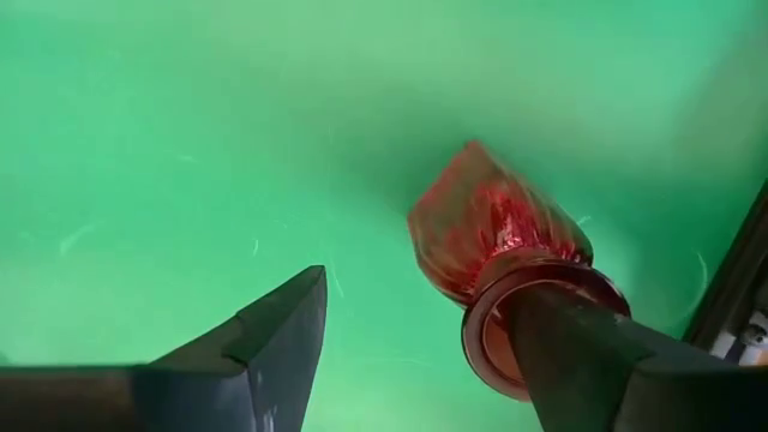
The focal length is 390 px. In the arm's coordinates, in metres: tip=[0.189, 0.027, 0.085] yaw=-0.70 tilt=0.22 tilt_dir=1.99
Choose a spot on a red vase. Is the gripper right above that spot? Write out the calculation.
Red vase: at (499, 241)
Going straight down, the gripper lands at: (427, 250)
Error right in the image ≈ 0.021 m
Error up in the image ≈ 0.009 m
Image right, in the arm's axes = (cos(yaw), sin(yaw)) = (cos(-0.70), sin(-0.70)) = (0.765, -0.644)
Image up, in the arm's axes = (-sin(yaw), cos(yaw)) = (0.644, 0.765)
Move = error right × image right + error up × image up = 0.021 × (0.765, -0.644) + 0.009 × (0.644, 0.765) = (0.022, -0.007) m
Goal = tip + move = (0.189, 0.027) + (0.022, -0.007) = (0.211, 0.020) m
Distance to move = √(0.022² + (-0.007)²) = 0.023 m
Lined up (within 0.02 m)? 0.023 ≥ 0.02, so no
